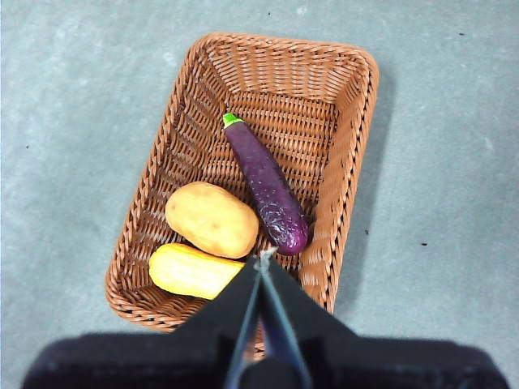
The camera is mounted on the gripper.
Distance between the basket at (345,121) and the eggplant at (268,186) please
~10.5 cm.
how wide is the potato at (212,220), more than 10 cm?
No.
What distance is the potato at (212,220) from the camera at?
~30.8 cm.
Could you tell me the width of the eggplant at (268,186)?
~3.4 cm.
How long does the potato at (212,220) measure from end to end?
~8.6 cm.
